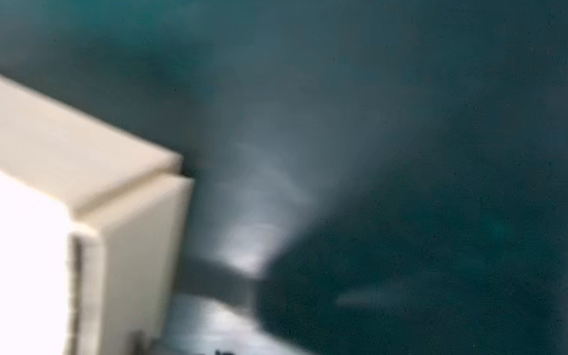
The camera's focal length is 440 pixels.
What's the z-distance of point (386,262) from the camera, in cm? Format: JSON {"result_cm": 9.7}
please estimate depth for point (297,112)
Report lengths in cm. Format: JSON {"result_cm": 9.4}
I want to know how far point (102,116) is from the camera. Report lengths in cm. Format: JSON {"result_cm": 10.8}
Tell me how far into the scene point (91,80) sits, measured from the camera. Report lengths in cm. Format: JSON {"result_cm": 10.7}
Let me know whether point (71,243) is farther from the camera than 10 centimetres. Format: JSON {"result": false}
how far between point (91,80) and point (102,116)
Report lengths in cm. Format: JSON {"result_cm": 0.9}
